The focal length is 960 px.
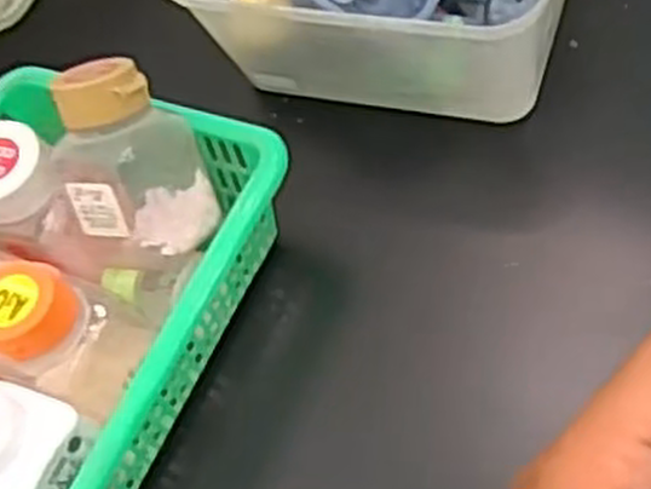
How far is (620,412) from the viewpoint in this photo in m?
0.25

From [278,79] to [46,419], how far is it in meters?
0.18

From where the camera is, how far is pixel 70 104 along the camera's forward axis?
1.154 feet

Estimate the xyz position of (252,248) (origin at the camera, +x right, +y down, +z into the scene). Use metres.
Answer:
(-0.027, 0.002, 0.385)

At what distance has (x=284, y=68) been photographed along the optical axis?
17.03 inches

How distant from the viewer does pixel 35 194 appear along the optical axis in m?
0.37

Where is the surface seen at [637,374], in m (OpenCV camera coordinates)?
(0.086, 0.036, 0.255)

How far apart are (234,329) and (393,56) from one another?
0.414 ft

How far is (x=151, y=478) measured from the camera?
37.3 centimetres

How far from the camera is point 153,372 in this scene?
0.33 meters

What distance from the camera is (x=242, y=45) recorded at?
42.7 centimetres

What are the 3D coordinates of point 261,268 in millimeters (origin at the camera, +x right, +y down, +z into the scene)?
(-24, 10, 402)

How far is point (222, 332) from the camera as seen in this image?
0.39 m

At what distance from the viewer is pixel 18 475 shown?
0.33 m
